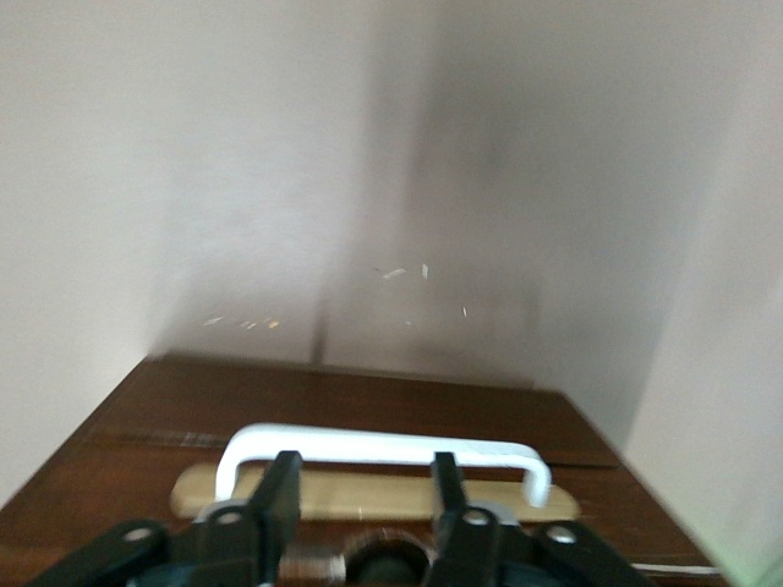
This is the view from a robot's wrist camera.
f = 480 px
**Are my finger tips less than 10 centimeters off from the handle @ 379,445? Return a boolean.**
true

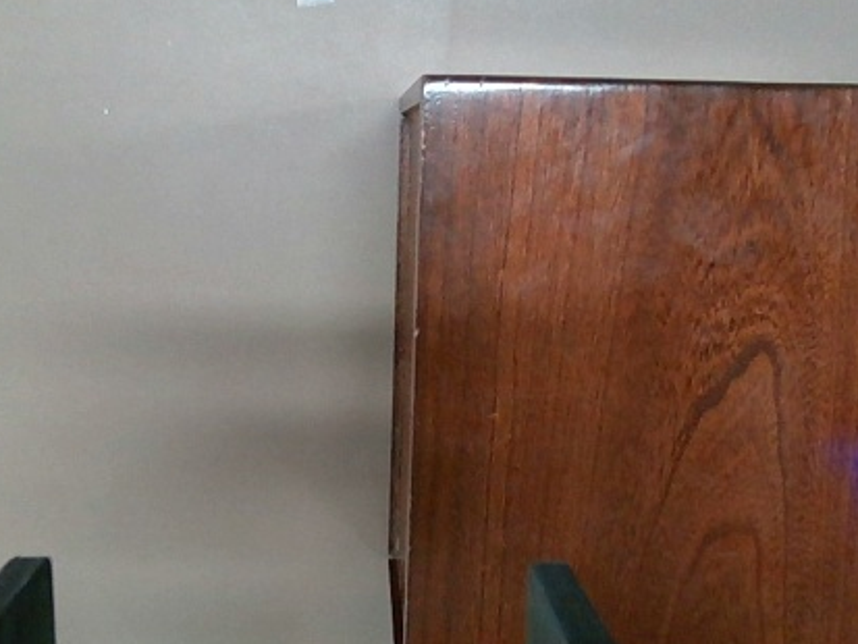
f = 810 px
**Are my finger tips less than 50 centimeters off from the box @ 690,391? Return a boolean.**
true

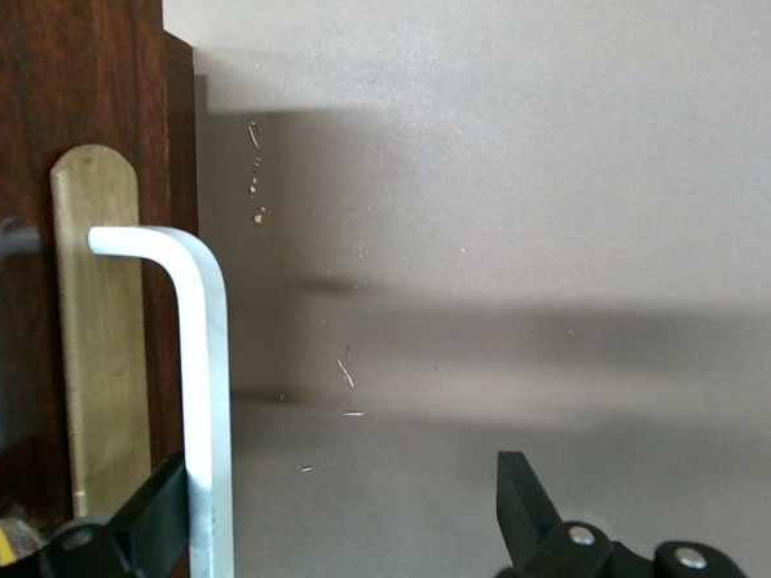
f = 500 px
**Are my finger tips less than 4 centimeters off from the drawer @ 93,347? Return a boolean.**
false

